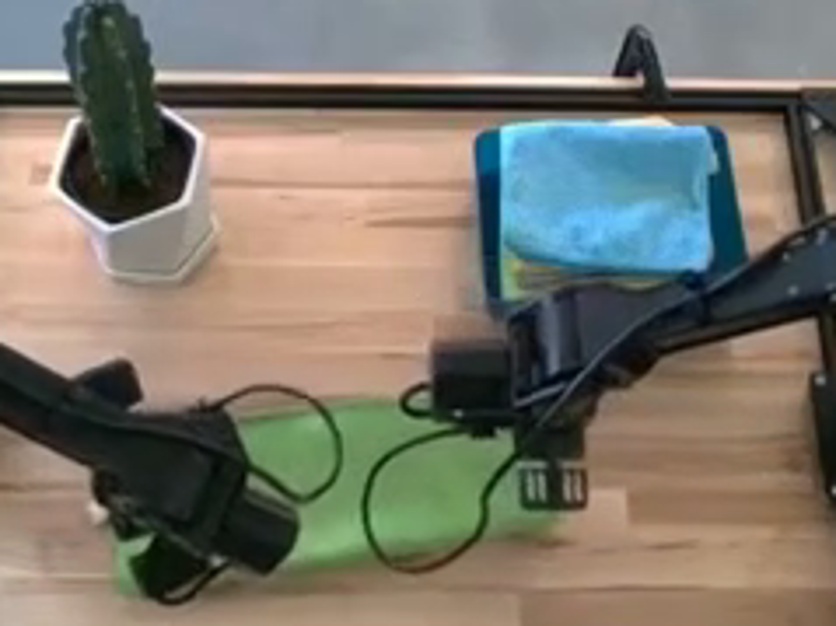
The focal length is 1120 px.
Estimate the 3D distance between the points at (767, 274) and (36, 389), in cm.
46.2
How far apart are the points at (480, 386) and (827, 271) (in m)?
0.26
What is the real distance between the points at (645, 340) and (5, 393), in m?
0.41
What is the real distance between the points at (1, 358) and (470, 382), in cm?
33.3
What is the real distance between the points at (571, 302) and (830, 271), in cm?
17.0
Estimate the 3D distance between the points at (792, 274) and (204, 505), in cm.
40.0
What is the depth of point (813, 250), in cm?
69.1
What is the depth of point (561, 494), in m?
0.91
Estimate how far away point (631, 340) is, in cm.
74.1
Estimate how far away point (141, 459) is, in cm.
71.0
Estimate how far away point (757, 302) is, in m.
0.70
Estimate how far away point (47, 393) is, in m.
0.69
